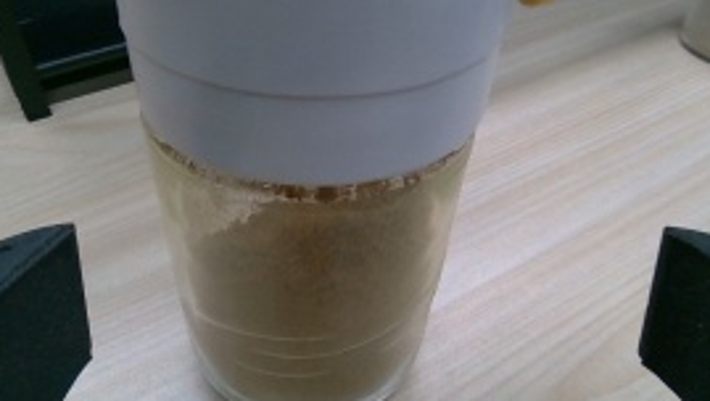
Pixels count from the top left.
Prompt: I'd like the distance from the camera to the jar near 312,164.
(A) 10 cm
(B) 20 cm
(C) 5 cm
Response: (A) 10 cm

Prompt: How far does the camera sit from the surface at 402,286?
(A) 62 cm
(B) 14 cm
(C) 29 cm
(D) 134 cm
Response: (B) 14 cm

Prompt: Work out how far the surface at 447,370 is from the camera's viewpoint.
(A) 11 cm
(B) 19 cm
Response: (B) 19 cm

